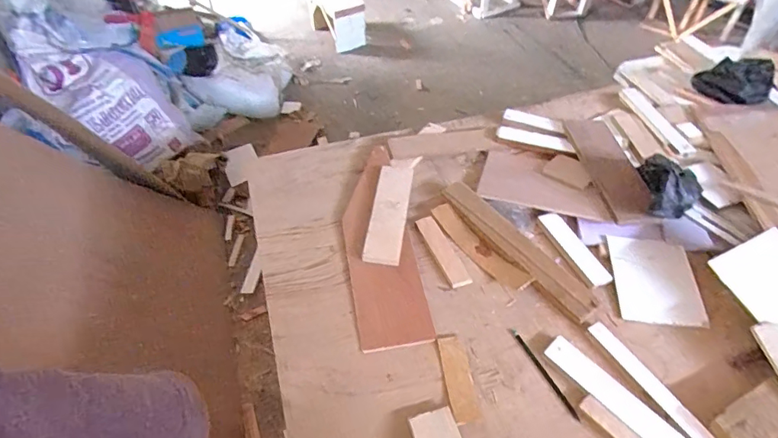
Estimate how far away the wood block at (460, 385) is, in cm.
77.2
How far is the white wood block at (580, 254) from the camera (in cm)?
93.4
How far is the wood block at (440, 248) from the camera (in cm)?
92.9
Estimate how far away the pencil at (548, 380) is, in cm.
78.2
